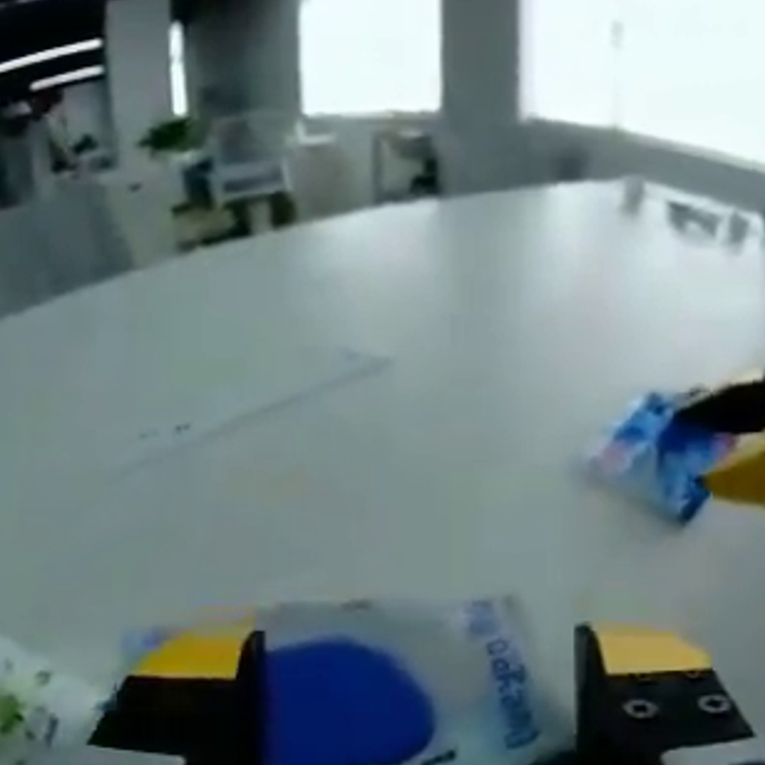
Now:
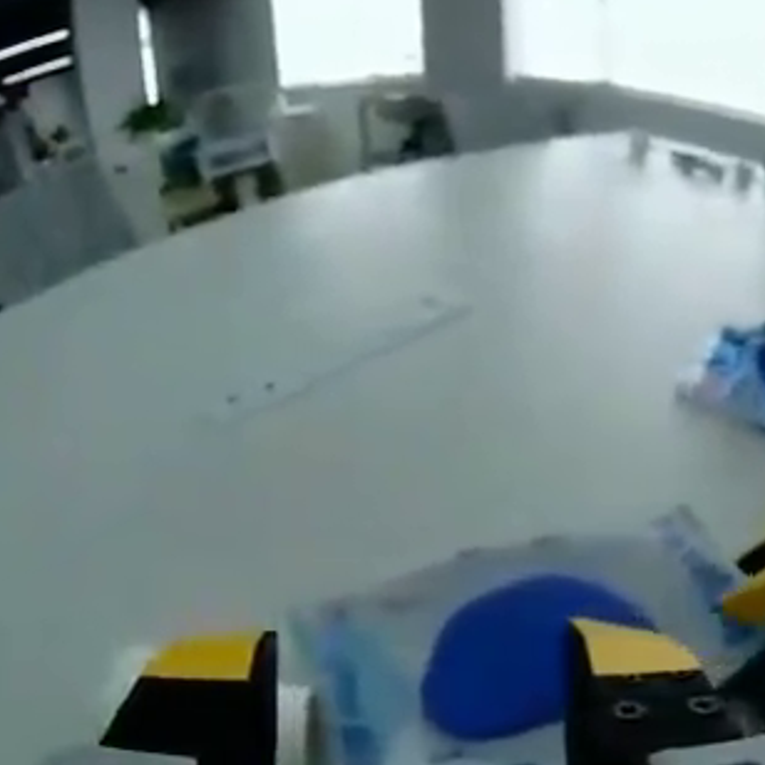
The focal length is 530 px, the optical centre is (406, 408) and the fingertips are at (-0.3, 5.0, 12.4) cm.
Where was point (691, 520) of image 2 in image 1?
[514, 607]
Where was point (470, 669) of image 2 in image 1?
[279, 712]
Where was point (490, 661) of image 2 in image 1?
[295, 708]
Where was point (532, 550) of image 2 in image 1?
[344, 612]
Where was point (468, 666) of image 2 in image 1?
[276, 709]
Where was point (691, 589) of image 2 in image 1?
[489, 678]
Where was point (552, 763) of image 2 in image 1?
out of view
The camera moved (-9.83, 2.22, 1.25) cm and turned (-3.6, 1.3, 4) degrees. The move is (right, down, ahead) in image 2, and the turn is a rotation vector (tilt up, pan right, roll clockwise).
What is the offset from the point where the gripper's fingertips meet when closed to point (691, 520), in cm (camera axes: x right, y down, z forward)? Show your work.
Same point in image 1: (514, 607)
Lens distortion: too large to triangulate
Depth: about 25.5 cm
Right of the camera: about 15.6 cm
Down from the camera: about 6.1 cm
From the fingertips = (right, down, depth) - fingertips = (15.6, 6.1, 25.5) - (-0.3, 5.0, 12.4) = (15.9, 1.1, 13.1) cm
Between the fingers? no
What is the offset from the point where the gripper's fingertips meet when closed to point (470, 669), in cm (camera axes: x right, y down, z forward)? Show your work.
Same point in image 1: (279, 712)
Lens distortion: too large to triangulate
Depth: about 21.7 cm
Right of the camera: about 2.9 cm
Down from the camera: about 11.7 cm
From the fingertips = (right, down, depth) - fingertips = (2.9, 11.7, 21.7) - (-0.3, 5.0, 12.4) = (3.2, 6.7, 9.3) cm
Between the fingers? no
